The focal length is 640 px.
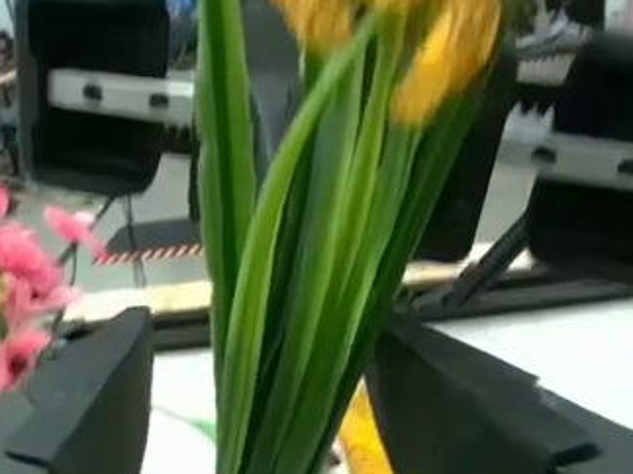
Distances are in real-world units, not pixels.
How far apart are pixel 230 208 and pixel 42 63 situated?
11.2cm

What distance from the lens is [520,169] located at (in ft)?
0.571

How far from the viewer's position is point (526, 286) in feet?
2.483

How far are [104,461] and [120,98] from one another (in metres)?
0.129

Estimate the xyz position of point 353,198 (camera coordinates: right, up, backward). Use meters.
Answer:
(0.005, 0.005, -0.092)

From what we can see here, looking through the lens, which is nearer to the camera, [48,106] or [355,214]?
[355,214]

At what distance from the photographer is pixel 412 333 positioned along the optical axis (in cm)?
9.5

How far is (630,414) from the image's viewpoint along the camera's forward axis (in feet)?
1.877

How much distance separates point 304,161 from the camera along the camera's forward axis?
0.304ft

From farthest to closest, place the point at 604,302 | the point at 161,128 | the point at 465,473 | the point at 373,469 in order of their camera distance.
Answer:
the point at 604,302 → the point at 373,469 → the point at 161,128 → the point at 465,473

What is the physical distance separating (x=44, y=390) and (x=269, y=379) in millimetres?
37

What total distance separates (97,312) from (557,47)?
0.789 meters

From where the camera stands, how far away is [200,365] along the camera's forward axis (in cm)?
72.0

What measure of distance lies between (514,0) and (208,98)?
4.4cm

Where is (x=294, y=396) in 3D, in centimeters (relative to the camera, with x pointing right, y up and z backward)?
(-0.4, -2.5, -9.9)

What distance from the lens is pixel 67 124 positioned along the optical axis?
179mm

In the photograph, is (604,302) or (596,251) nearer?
(596,251)

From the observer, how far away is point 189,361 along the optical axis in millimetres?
731

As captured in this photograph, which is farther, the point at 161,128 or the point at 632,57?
the point at 161,128

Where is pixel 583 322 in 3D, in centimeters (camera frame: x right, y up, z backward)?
(26.6, -8.7, -70.0)

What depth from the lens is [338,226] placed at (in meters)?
0.092

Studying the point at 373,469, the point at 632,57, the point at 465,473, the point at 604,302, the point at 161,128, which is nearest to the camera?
the point at 465,473

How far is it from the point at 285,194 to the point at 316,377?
28 millimetres
